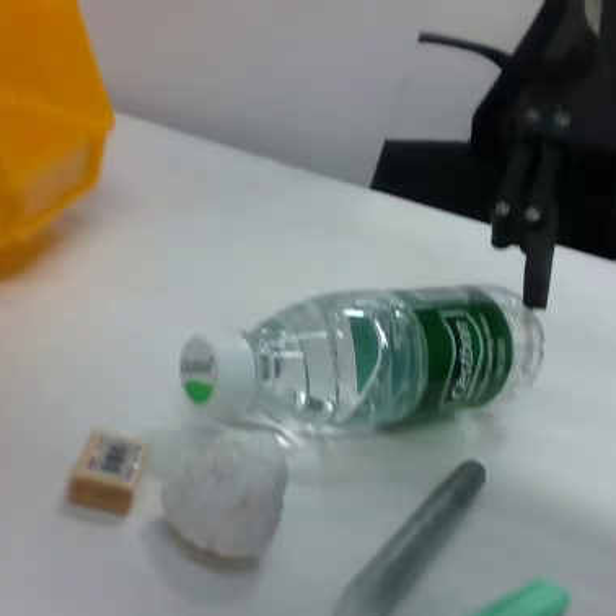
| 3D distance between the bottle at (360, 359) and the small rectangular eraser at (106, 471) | 117 mm |
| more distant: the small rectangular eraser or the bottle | the bottle |
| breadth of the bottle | 58 mm |
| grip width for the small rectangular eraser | 23 mm |
